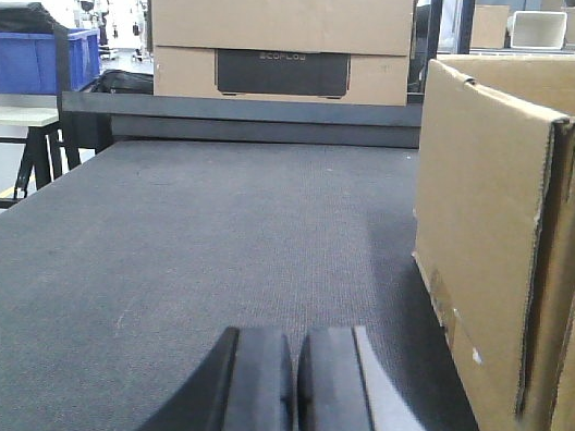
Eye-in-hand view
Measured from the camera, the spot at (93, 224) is 59.8 centimetres away.
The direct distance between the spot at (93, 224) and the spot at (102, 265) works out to 11.3 centimetres.
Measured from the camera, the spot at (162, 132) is 96.8 centimetres away.
